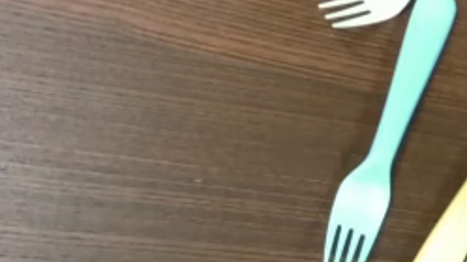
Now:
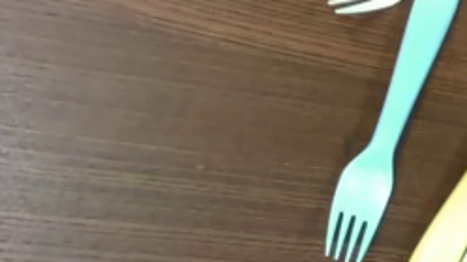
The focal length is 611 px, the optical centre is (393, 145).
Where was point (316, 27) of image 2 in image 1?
[313, 40]
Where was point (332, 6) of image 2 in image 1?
[329, 20]
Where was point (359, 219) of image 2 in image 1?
[356, 232]
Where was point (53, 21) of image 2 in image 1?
[52, 36]
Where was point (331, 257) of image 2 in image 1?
out of view
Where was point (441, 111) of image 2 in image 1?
[439, 123]
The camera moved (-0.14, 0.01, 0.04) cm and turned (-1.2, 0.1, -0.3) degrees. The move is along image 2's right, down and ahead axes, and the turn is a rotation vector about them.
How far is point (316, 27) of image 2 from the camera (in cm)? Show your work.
Same point in image 1: (313, 40)
Lens distortion: small
Corrected for the turn = (313, 40) rotated by (1.2, -0.1, 0.3) degrees = (312, 26)
Parallax in x = 312 - 316 = -4 px, too small to triangulate
Depth by eye ~ 30.3 cm
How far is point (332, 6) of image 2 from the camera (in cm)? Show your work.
Same point in image 1: (329, 20)
Lens distortion: small
Corrected for the turn = (329, 20) rotated by (1.2, -0.1, 0.3) degrees = (328, 6)
Parallax in x = 328 - 332 = -4 px, too small to triangulate
Depth by eye ~ 30.7 cm
